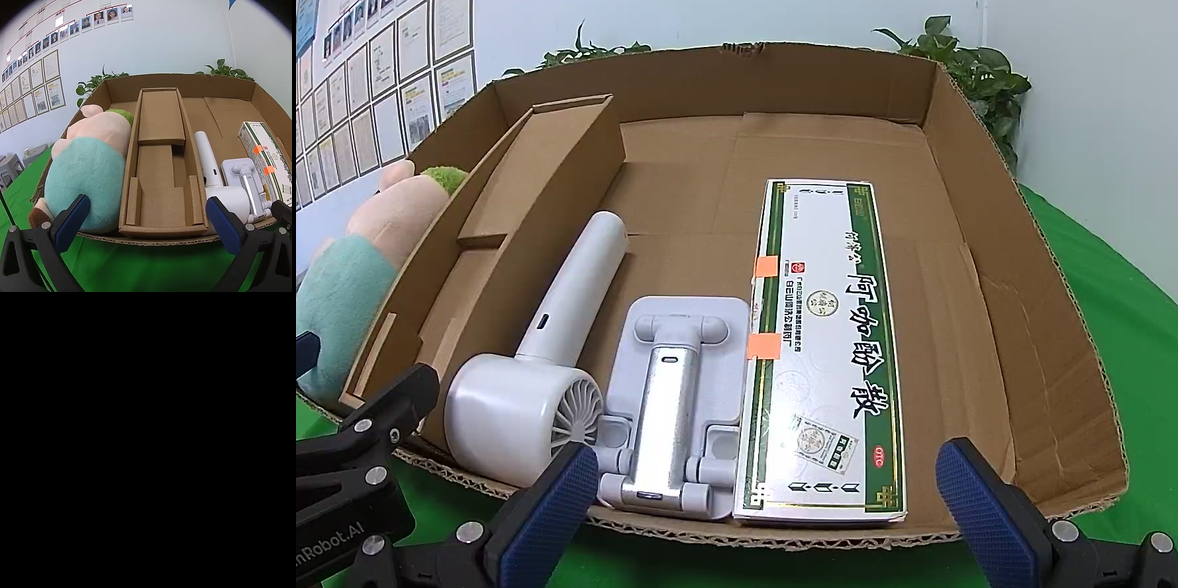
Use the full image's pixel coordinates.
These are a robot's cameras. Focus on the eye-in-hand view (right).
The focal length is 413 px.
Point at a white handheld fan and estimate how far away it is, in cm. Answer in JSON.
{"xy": [533, 368], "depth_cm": 16.5}
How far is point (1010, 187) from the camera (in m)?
0.206
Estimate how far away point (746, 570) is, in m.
0.168
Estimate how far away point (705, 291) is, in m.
0.253
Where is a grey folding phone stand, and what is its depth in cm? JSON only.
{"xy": [672, 389], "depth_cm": 18.6}
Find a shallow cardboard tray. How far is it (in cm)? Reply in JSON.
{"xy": [1018, 261], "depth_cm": 20.3}
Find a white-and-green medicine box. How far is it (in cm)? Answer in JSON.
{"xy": [823, 343], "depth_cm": 18.1}
